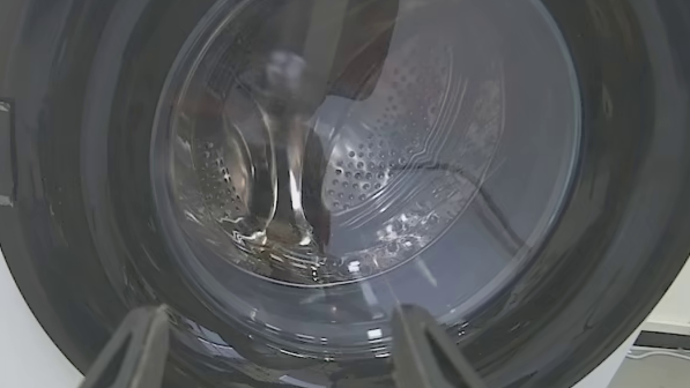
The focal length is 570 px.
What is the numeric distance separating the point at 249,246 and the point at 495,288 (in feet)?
0.661

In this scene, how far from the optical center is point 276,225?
1.389 feet

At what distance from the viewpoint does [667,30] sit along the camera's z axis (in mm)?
371

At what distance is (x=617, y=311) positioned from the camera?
45.5cm

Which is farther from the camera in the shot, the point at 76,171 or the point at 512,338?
the point at 512,338

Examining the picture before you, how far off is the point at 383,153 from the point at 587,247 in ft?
0.563

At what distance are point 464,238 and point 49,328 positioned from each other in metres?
0.319

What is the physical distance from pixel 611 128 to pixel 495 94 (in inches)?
3.19

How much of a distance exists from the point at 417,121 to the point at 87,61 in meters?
0.230

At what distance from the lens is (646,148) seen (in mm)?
407

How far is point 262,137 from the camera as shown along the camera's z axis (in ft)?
1.286

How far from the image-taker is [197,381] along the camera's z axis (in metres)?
0.401

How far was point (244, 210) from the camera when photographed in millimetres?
408

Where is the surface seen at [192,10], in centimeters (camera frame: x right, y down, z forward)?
(-8.8, -10.4, 32.3)

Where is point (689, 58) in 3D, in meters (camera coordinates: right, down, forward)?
(0.214, -0.084, 0.378)

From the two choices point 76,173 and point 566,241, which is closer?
point 76,173

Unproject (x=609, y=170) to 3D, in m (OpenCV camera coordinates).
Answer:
(0.185, -0.015, 0.420)

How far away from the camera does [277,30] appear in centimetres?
35.7

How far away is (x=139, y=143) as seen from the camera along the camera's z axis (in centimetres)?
34.3

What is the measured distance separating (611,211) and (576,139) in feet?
0.202

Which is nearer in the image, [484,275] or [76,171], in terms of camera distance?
[76,171]
